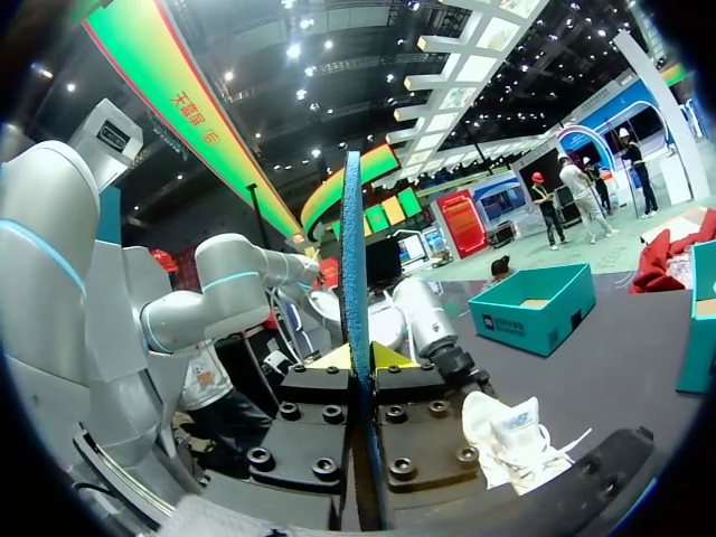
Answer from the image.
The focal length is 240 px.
Input: Estimate the distance from the camera to the spot at pixel [266, 161].
Output: 6.48 metres.
Input: Has the spot at pixel [553, 239] got more than 2.3 metres of space between it and the camera?
Output: Yes.
Input: I'm trying to tell which is farther from the camera, the spot at pixel [209, 378] or the spot at pixel [521, 323].
Output: The spot at pixel [209, 378].
Input: Does the camera see the spot at pixel [307, 63] at a greater distance than the spot at pixel [322, 162]?
Output: No.
Input: Check whether the distance from the camera to the spot at pixel [407, 138] exceeds 17 metres.
Output: No.
Input: Length of the straight line joining the spot at pixel [209, 378] and the spot at pixel [521, 323]?
Output: 1.46 metres.
Input: Measure how far the spot at pixel [407, 138] and the spot at pixel [266, 161] are from each other.
Output: 4.69 metres.
